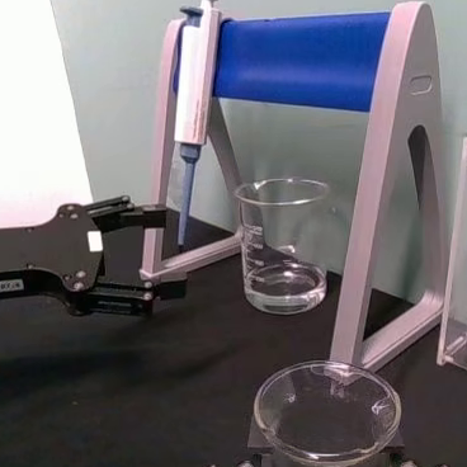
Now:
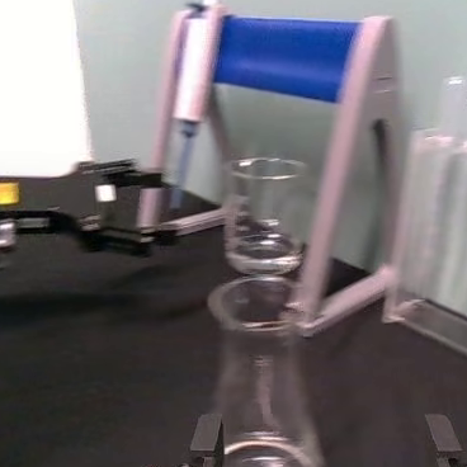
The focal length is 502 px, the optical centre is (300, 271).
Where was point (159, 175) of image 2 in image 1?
[158, 211]
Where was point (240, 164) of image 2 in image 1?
[250, 187]
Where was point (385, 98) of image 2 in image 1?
[423, 100]
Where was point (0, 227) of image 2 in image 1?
out of view
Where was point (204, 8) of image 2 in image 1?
[199, 13]
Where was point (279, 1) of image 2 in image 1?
[284, 1]
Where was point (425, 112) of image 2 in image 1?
out of view
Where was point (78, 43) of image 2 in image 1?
[68, 69]
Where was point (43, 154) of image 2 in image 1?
[40, 188]
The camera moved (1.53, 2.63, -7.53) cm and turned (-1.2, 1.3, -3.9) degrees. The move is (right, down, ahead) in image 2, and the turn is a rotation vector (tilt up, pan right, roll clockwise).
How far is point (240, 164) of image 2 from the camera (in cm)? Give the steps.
In image 1: (250, 187)
Lens distortion: small
With the camera's turn undone = (250, 187) rotated by (1.2, -1.3, 3.9) degrees = (244, 172)
Disparity in y = 172 - 164 = 8 px, too small to triangulate
Estimated depth ≈ 58.8 cm
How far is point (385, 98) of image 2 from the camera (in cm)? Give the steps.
In image 1: (423, 100)
Lens distortion: small
With the camera's turn undone = (423, 100) rotated by (1.2, -1.3, 3.9) degrees = (424, 98)
Disparity in x = 424 - 385 = 39 px
Pixels from centre = 424 - 300 = 124 px
Depth = (focal length × move right - pixels from centre × move ahead) / disparity = (502 × 1.53 - 124 × (-7.53)) / 39 = (768.06 - (-933.72)) / 39 = 1701.78 / 39 = 43.6 cm
